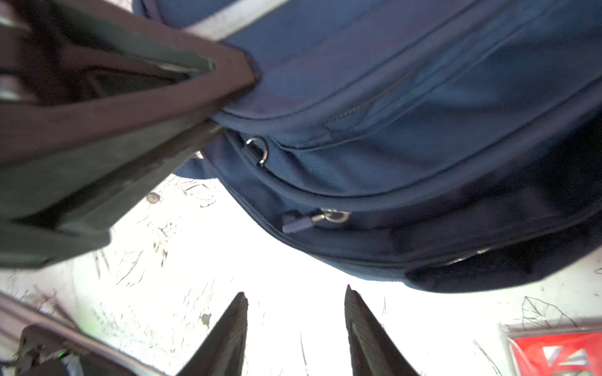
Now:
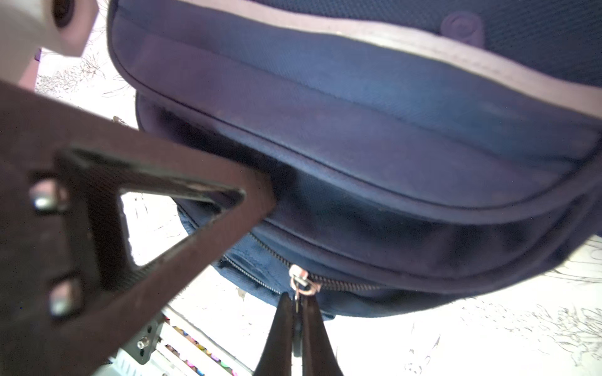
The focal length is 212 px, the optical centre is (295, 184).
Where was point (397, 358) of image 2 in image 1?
hidden
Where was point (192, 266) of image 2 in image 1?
moved
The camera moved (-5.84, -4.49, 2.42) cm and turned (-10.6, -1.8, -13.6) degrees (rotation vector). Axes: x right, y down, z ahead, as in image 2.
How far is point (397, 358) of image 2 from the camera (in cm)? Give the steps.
Match in image 1: hidden, so can't triangulate
Depth ≈ 19.7 cm
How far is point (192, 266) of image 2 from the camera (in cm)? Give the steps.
Match in image 1: it moved, so can't triangulate
Depth ≈ 6.0 cm
